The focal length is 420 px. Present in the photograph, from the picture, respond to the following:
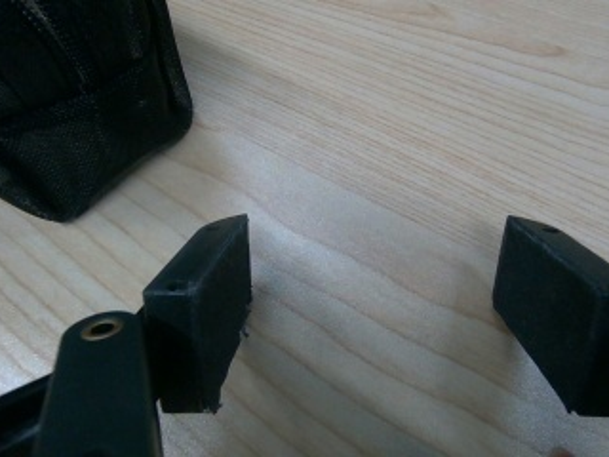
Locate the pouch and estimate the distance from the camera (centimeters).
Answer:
(52, 105), 10.1 centimeters

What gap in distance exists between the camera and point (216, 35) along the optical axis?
0.161 meters

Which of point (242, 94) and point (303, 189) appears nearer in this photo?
point (303, 189)

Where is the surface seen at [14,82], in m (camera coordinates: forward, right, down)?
(0.094, -0.063, -0.032)

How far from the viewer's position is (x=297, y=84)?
145 mm

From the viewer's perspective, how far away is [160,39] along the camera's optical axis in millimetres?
114

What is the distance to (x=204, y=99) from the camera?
0.472 feet

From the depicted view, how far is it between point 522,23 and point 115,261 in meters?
0.168

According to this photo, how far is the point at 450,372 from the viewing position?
95 millimetres

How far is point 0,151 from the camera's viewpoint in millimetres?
101

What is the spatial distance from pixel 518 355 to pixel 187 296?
79mm

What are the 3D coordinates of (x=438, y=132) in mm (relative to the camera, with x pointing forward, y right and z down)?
(131, 43, -31)

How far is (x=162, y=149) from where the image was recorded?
13.4 centimetres

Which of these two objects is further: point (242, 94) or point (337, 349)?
point (242, 94)

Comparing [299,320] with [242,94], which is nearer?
[299,320]

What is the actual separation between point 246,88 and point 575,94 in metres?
0.114

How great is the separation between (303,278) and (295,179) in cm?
3.2

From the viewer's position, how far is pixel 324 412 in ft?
0.305
